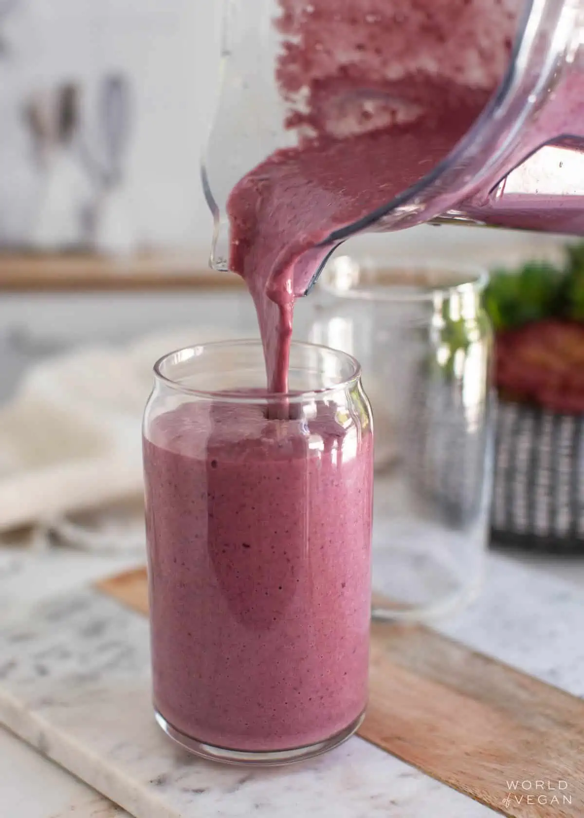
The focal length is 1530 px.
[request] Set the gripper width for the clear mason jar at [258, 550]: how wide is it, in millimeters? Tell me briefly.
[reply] Around 68mm across.
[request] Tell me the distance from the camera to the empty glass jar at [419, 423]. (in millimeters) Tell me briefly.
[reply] Depth: 650mm.
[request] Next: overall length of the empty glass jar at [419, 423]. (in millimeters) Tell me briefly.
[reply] It measures roughly 144mm.
